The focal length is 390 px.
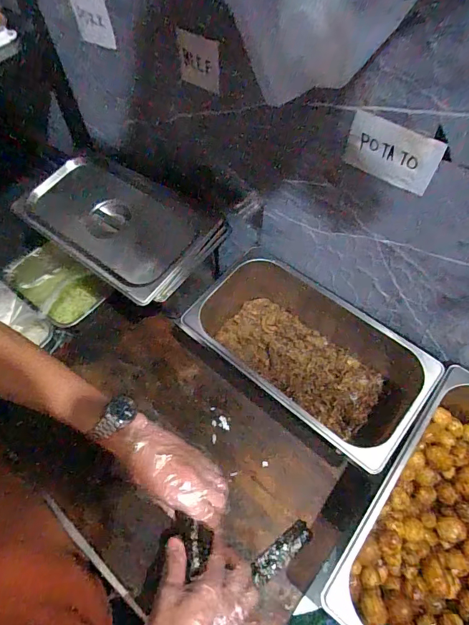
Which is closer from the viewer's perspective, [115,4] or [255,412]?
[115,4]

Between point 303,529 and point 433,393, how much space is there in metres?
0.24

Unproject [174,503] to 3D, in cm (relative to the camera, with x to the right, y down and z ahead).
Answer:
(-7.0, 22.1, 44.7)

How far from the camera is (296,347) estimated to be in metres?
0.63

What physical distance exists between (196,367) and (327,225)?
0.30 meters

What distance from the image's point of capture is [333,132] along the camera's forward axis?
1.277ft

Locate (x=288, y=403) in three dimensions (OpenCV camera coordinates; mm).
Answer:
(69, 117, 493)

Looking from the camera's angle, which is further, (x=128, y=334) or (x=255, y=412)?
(x=128, y=334)

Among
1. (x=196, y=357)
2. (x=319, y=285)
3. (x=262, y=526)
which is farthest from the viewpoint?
(x=196, y=357)

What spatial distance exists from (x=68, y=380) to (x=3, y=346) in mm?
79

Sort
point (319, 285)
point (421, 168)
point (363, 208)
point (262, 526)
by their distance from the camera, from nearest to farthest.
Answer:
point (421, 168), point (363, 208), point (262, 526), point (319, 285)

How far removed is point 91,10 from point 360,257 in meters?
0.46

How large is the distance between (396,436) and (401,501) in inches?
3.76

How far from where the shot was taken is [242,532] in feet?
1.64

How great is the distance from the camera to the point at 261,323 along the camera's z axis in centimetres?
65.1

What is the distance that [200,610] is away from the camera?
0.38 m

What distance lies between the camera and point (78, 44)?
1.823 feet

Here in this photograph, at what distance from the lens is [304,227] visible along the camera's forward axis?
51.7 cm

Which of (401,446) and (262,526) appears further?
(262,526)

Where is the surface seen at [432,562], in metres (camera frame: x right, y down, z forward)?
(0.226, 0.286, 0.441)

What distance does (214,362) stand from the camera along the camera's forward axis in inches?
24.83

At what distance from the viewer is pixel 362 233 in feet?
1.50

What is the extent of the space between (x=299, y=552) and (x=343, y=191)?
44.4 cm
